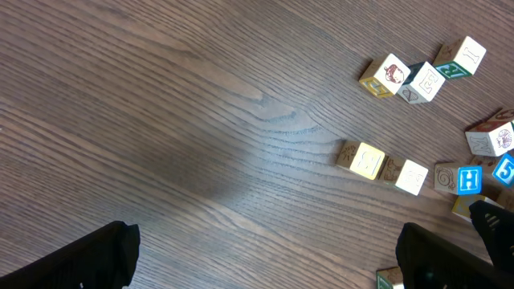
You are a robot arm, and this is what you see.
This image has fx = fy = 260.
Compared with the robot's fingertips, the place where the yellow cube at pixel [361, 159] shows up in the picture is higher.
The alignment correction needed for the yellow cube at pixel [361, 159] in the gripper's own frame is 104 mm to the right and 55 mm down.
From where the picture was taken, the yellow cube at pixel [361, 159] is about 261 mm away.
